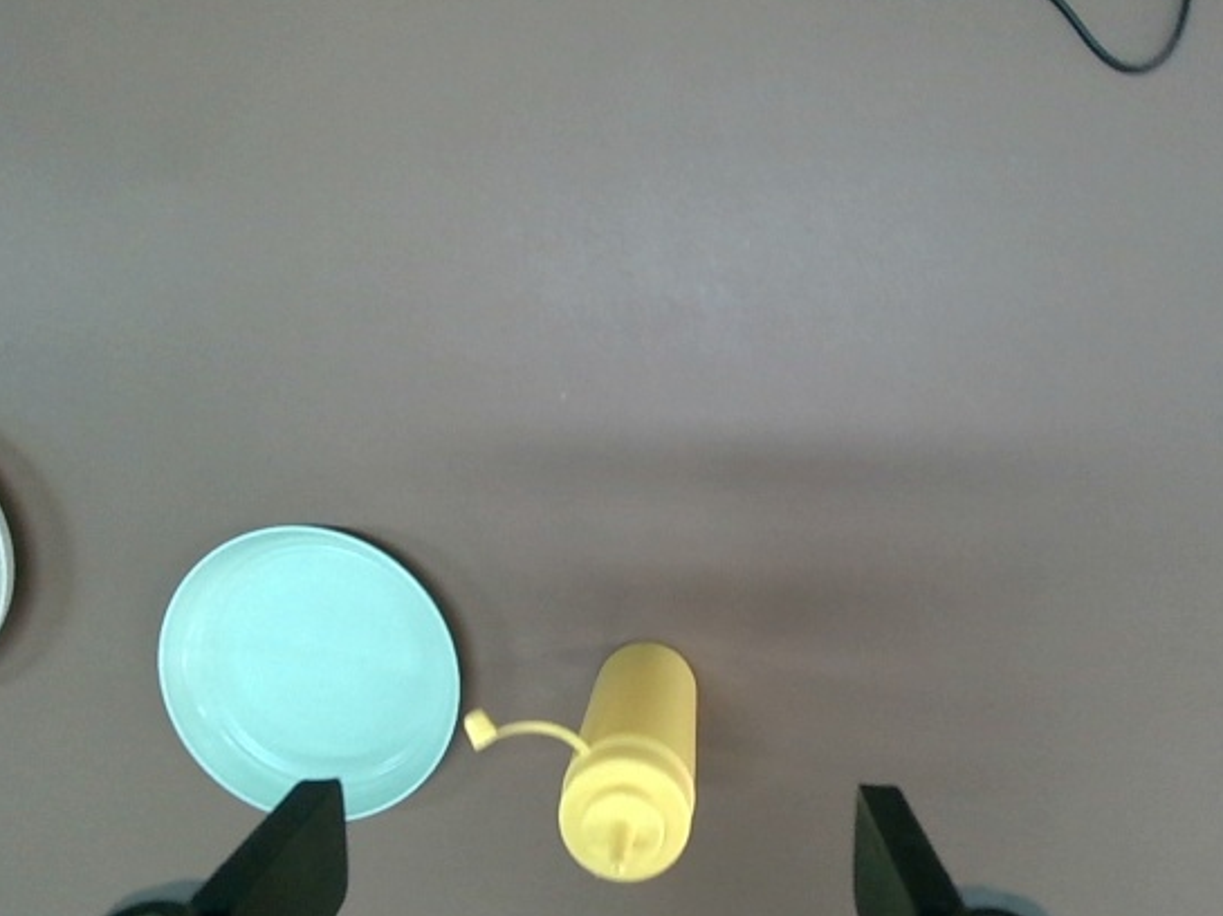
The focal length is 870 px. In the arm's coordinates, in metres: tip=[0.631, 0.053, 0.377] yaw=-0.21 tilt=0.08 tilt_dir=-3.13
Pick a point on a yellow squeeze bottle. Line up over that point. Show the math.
Yellow squeeze bottle: pixel (627, 795)
Spot straight below the gripper: (690, 505)
Error right in the image ≈ -0.022 m
Error up in the image ≈ -0.106 m
Image right, in the arm's axes = (cos(yaw), sin(yaw)) = (cos(-0.21), sin(-0.21)) = (0.978, -0.208)
Image up, in the arm's axes = (-sin(yaw), cos(yaw)) = (0.208, 0.978)
Move = error right * image right + error up * image up = -0.022 * (0.978, -0.208) + (-0.106) * (0.208, 0.978) = (-0.044, -0.099) m
Goal = tip + move = (0.631, 0.053) + (-0.044, -0.099) = (0.587, -0.046) m
Length of the move = sqrt((-0.044)^2 + (-0.099)^2) = 0.108 m
Lined up before moving (within 0.02 m)? 0.108 >= 0.02, so no
